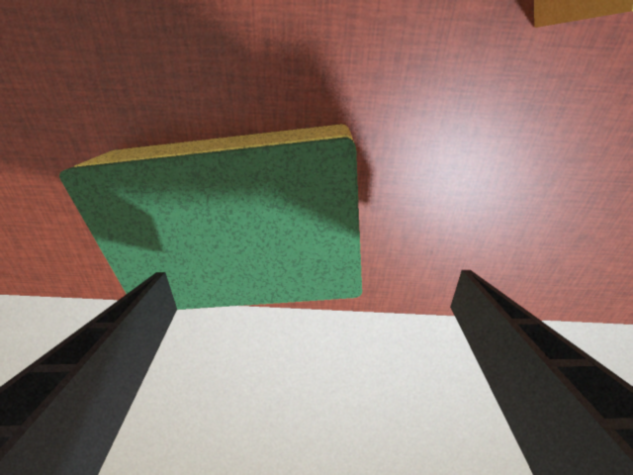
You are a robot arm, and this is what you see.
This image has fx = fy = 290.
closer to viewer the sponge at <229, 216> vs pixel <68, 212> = The sponge at <229, 216>
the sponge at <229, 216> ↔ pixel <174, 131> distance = 5.2 centimeters
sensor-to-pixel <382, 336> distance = 130.7 centimeters
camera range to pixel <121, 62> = 11.9 centimeters
